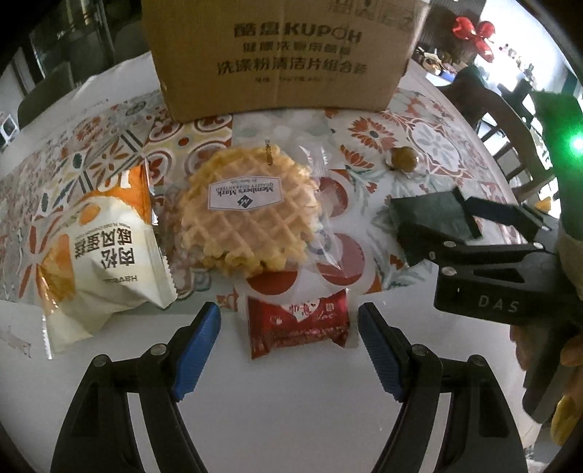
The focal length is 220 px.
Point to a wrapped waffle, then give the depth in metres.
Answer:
[247,210], 0.117 metres

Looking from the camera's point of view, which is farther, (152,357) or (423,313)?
(423,313)

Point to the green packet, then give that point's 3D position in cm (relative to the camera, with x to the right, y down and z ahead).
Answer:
(430, 214), at (10.8, -2.5, 14.5)

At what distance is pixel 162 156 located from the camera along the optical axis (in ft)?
0.532

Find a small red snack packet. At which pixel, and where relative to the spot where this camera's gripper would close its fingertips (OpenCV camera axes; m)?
(296,325), offset (0.004, 0.003, -0.026)

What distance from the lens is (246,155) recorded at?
5.14 inches

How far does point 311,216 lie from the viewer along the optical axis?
125 millimetres

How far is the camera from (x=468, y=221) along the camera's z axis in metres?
0.148

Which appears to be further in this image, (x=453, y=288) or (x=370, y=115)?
(x=370, y=115)

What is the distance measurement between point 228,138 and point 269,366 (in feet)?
0.578

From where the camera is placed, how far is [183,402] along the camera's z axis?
9.8 centimetres

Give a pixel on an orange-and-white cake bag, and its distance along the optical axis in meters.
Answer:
(98,255), 0.078 meters

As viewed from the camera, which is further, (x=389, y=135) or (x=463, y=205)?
(x=389, y=135)

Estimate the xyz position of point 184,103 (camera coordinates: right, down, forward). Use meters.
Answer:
(-0.093, -0.129, 0.153)

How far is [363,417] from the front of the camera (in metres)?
0.102

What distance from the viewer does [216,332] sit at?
0.349 ft

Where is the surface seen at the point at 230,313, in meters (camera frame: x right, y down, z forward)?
(-0.033, 0.038, 0.121)

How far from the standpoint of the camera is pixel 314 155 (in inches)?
6.73

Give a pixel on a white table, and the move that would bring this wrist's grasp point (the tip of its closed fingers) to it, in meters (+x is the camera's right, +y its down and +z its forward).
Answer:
(292, 408), offset (0.002, 0.056, -0.027)

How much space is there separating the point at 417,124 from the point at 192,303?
297 millimetres

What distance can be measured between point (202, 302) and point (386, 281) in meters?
0.116

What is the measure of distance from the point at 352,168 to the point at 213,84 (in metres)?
0.139
